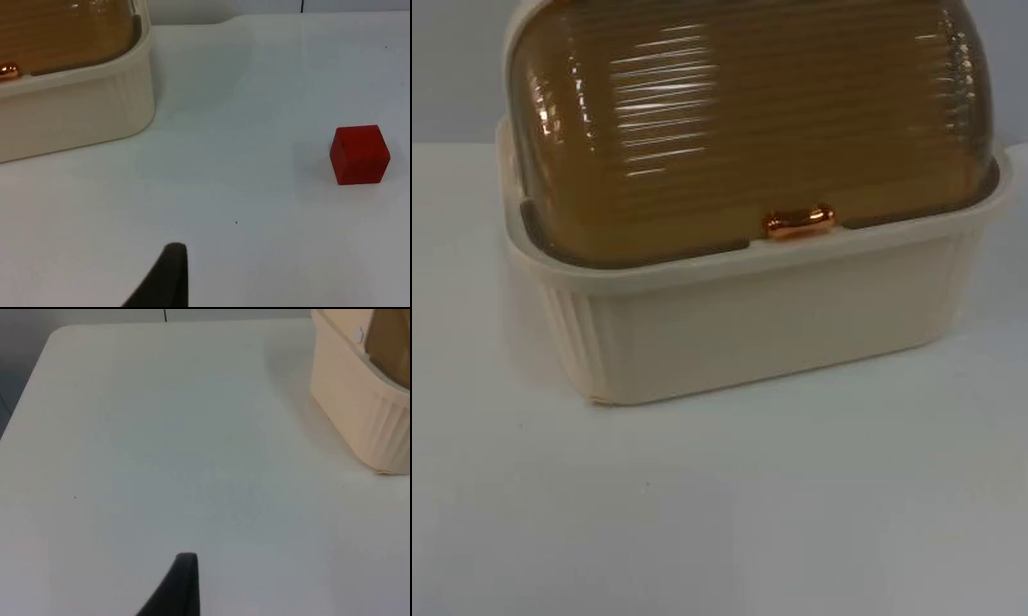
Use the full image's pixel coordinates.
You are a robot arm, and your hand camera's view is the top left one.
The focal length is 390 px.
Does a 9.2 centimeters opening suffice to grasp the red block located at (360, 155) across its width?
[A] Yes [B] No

A

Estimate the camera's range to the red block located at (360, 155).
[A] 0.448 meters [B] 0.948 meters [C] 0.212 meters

A

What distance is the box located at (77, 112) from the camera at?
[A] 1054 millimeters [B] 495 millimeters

B

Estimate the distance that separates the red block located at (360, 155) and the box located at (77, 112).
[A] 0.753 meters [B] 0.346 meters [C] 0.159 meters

B

